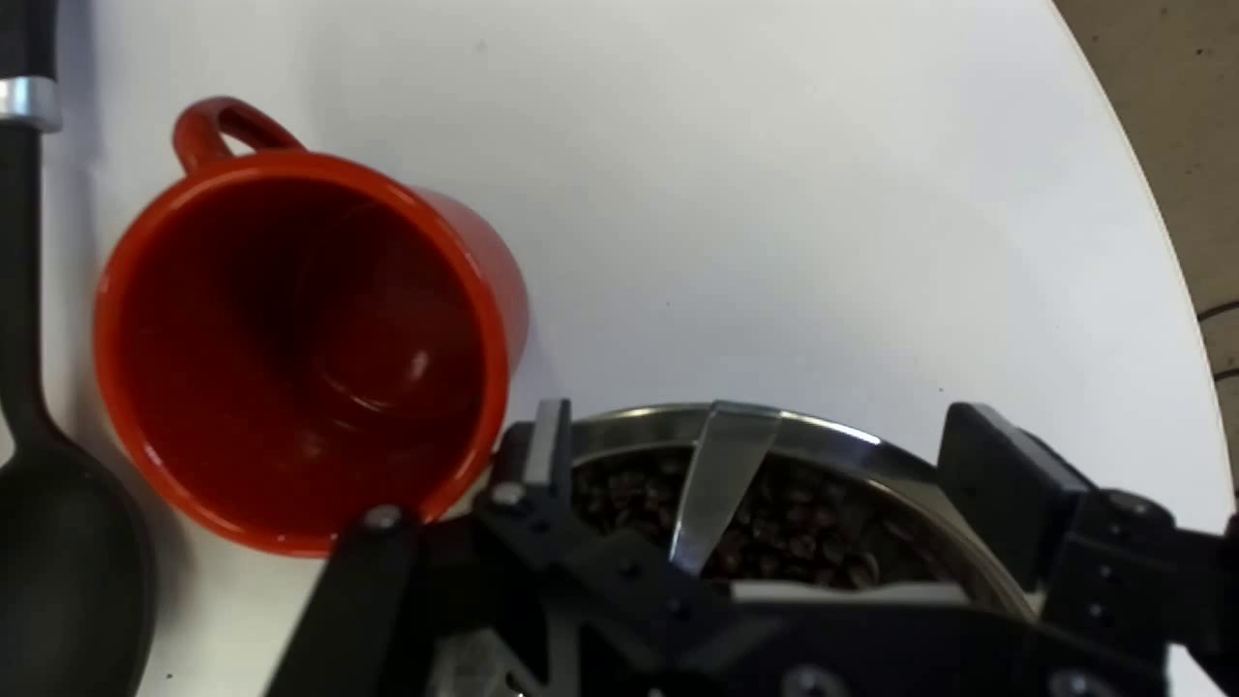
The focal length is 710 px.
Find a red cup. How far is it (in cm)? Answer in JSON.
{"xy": [312, 303], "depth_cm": 23.3}
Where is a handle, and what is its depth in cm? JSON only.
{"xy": [217, 117], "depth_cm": 17.5}
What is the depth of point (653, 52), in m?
0.217
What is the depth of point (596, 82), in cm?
21.9
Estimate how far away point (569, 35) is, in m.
0.217
